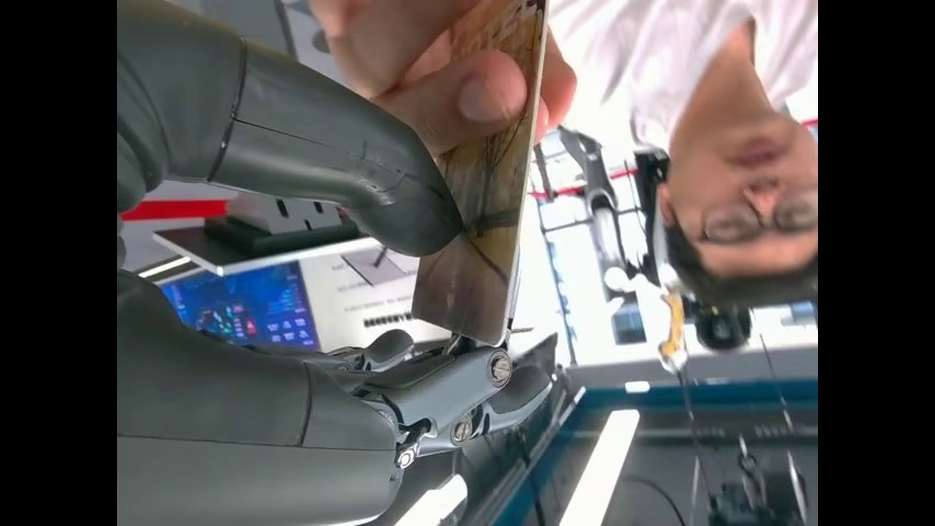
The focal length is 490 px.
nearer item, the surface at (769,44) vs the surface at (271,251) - the surface at (769,44)
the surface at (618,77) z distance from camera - 0.607 m
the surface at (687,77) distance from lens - 0.597 m
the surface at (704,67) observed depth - 0.587 m
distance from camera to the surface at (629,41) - 0.583 m
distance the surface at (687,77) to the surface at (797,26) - 0.133 m
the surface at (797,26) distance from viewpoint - 0.582 m
